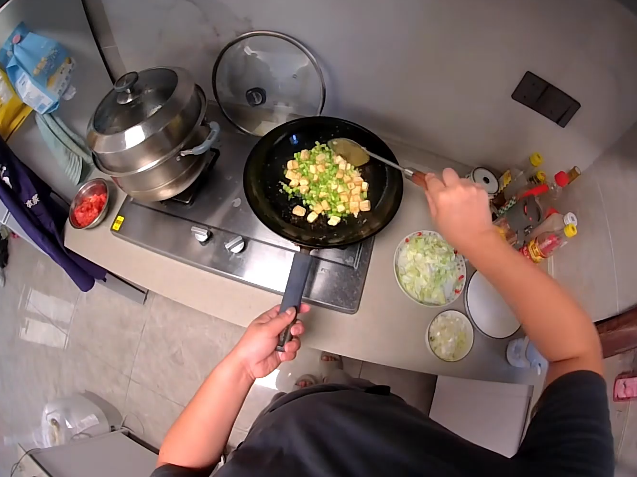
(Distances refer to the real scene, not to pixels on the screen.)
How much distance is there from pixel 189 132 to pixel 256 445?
1.865 feet

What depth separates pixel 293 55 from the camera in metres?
0.79

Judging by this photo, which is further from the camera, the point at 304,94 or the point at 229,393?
the point at 304,94

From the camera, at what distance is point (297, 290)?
47.6 cm

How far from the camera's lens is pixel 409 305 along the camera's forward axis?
64.5 cm

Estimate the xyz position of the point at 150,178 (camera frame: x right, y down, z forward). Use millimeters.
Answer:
(-377, -136, 570)

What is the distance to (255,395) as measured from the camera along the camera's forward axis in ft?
4.48

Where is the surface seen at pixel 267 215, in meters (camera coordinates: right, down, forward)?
(-0.098, -0.045, 0.564)

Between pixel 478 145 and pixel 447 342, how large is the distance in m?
0.59

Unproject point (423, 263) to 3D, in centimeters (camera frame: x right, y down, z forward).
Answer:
(24.0, 5.8, 64.2)

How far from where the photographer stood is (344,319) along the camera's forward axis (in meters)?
0.64

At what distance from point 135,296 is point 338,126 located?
138.3 cm

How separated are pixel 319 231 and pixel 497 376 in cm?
60.1

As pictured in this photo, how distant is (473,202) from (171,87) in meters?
0.58

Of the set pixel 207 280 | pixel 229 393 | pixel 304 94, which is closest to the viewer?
pixel 229 393

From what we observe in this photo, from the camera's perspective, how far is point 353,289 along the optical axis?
0.65 m

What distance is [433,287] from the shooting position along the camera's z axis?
647mm

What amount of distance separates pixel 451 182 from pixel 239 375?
405 mm

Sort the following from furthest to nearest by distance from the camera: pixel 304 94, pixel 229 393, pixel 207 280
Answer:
pixel 304 94
pixel 207 280
pixel 229 393

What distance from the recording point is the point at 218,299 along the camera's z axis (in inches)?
25.28

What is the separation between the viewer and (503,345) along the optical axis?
2.039ft
